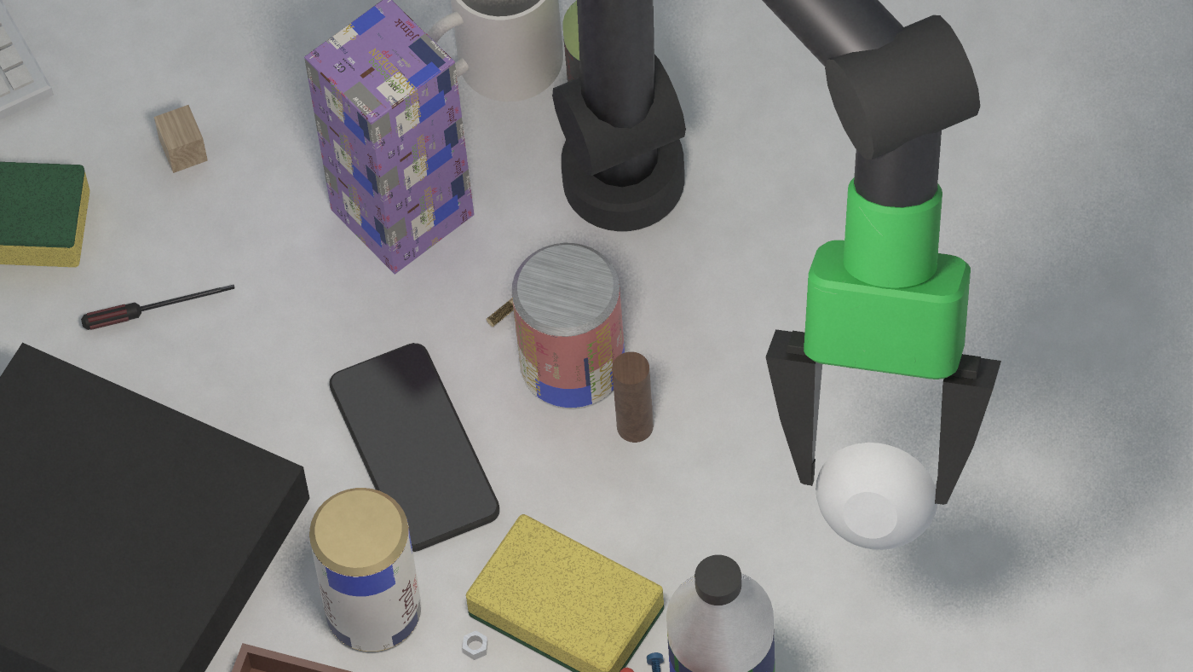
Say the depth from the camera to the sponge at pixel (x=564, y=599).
Around 3.25 m.
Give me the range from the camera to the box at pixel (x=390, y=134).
Around 3.27 m.
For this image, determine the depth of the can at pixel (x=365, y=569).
Around 3.17 m.
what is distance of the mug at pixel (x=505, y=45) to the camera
Around 3.42 m.
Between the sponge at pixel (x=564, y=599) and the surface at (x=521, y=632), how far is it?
Around 0.04 m.
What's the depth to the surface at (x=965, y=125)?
Around 3.46 m.
